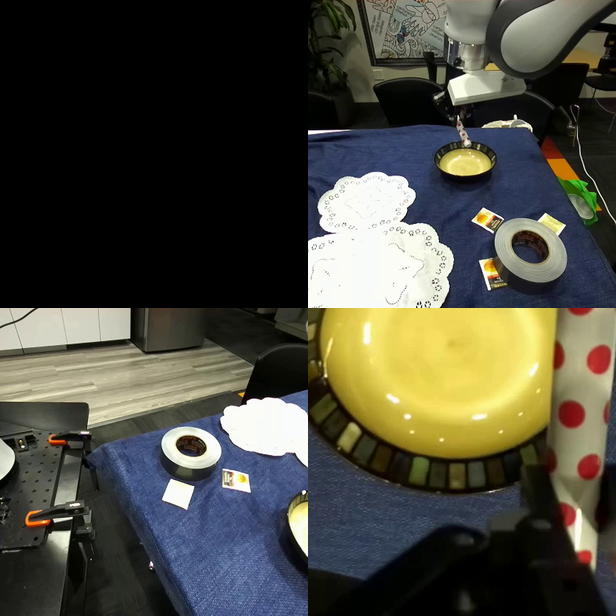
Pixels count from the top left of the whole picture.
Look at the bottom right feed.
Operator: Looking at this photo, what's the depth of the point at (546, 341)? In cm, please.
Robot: Approximately 36 cm.
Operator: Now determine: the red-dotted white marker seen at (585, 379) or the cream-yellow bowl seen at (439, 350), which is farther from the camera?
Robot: The cream-yellow bowl is deeper.
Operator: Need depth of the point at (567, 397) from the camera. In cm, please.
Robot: About 15 cm.
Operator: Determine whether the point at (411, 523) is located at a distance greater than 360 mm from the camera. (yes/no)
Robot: Yes.
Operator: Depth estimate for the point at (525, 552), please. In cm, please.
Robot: About 12 cm from the camera.
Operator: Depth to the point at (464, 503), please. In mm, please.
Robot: Around 486 mm.
